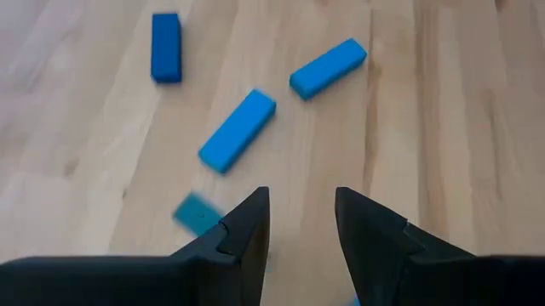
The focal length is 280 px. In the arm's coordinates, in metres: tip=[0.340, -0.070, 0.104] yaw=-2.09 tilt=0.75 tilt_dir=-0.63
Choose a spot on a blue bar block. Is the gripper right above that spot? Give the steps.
Blue bar block: at (165, 21)
Spot straight below the gripper: (274, 235)
Gap right in the picture ~ -0.105 m
Gap up in the picture ~ 0.191 m
Picture right, in the arm's axes = (cos(yaw), sin(yaw)) = (cos(-2.09), sin(-2.09)) = (-0.496, -0.868)
Picture up, in the arm's axes = (-sin(yaw), cos(yaw)) = (0.868, -0.496)
Move = gap right * picture right + gap up * picture up = -0.105 * (-0.496, -0.868) + 0.191 * (0.868, -0.496) = (0.218, -0.004) m
New position = tip + move = (0.340, -0.070) + (0.218, -0.004) = (0.558, -0.074) m
Length of the move = sqrt(0.218**2 + (-0.004)**2) = 0.218 m
Lined up (within 0.02 m)? 0.218 >= 0.02, so no
